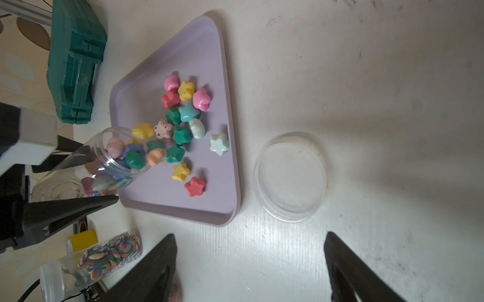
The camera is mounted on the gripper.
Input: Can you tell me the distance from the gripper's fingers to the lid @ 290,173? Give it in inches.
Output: 3 in
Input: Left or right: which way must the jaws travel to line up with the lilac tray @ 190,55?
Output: left
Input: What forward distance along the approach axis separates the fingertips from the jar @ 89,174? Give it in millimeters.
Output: 108 mm
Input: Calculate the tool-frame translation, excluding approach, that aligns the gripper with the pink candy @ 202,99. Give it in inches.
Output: left: 2 in, up: 2 in
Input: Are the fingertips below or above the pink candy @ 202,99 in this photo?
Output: below
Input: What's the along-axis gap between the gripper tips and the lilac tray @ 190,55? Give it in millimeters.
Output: 178 mm
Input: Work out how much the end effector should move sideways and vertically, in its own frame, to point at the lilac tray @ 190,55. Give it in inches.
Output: left: 3 in, up: 4 in
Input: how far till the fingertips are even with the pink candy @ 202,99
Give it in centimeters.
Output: 13 cm
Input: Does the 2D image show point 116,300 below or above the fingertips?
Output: below
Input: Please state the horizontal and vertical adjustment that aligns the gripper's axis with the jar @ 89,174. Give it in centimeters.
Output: left: 19 cm, down: 3 cm
